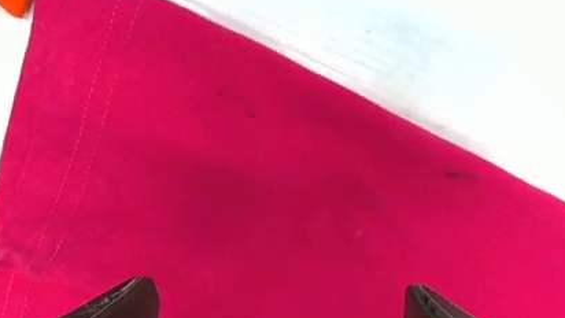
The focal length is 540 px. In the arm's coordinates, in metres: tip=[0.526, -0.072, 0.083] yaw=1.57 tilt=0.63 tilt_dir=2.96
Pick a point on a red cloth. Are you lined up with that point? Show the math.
Red cloth: pixel (178, 155)
Spot straight below the gripper: (264, 235)
Error right in the picture ≈ -0.031 m
Error up in the picture ≈ 0.031 m
Picture right, in the arm's axes = (cos(yaw), sin(yaw)) = (cos(1.57), sin(1.57)) = (0.001, 1.000)
Picture up, in the arm's axes = (-sin(yaw), cos(yaw)) = (-1.000, 0.001)
Move = error right × picture right + error up × picture up = -0.031 × (0.001, 1.000) + 0.031 × (-1.000, 0.001) = (-0.031, -0.031) m
Goal = tip + move = (0.526, -0.072) + (-0.031, -0.031) = (0.495, -0.103) m
Distance to move = √((-0.031)² + (-0.031)²) = 0.044 m
Lined up (within 0.02 m)? 0.044 ≥ 0.02, so no
